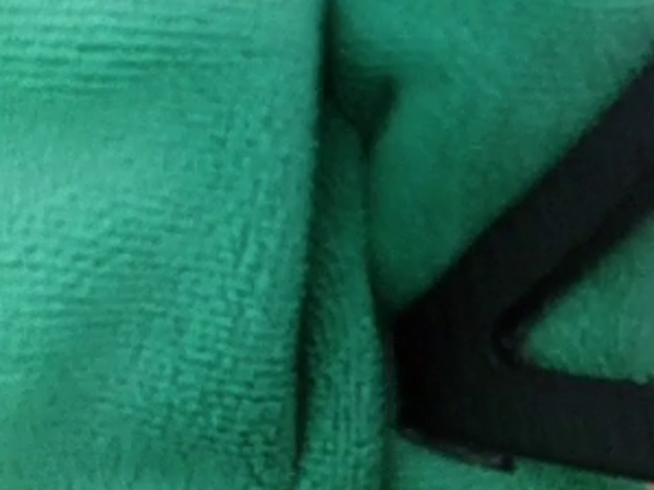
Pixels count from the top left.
### Can you tell how far point (42,49) is from the camera?
[A] 0.8 inches
[B] 4.4 inches
[C] 1.4 inches
[D] 2.5 inches
[D] 2.5 inches

### How far is point (445,154) from me, looking through this camera?
[A] 1.4 inches
[B] 3.0 inches
[B] 3.0 inches

### How far are point (281,274) and point (512,79) from each other (inches)?
1.2 inches.

### Checking: how far is point (285,289) from my camera right now?
[A] 9.7 inches
[B] 3.0 inches
[C] 5.4 inches
[B] 3.0 inches

### Estimate the true distance between point (77,3) and point (445,154).
[A] 0.7 inches
[B] 1.6 inches
[C] 3.4 inches
[D] 7.3 inches
[B] 1.6 inches

### how far is point (512,147) from point (42,49) in real life
[A] 3.8 inches
[B] 1.9 inches
[C] 7.8 inches
[B] 1.9 inches

### For this image, is point (512,147) less than 5 inches away from the camera?
[A] Yes
[B] No
[A] Yes

